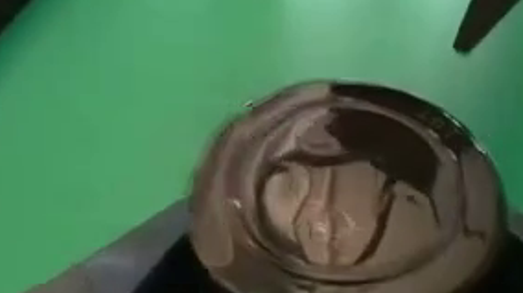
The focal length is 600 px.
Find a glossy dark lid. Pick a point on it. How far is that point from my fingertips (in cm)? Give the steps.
Where the fingertips would meet: pixel (342, 224), depth ~ 11.0 cm
Glossy dark lid: pixel (348, 212), depth ~ 8.3 cm
Ahead = object depth - fingertip depth = 8.3 - 11.0 = -2.7 cm
Right of the fingertips ~ -0.2 cm
Down from the fingertips ~ -0.6 cm
Total distance = sqrt(ahead**2 + right**2 + down**2) = sqrt((-2.7)**2 + (-0.2)**2 + (-0.6)**2) = 2.8 cm
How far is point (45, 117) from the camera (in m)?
0.239
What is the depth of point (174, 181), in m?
0.214
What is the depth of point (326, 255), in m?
0.079
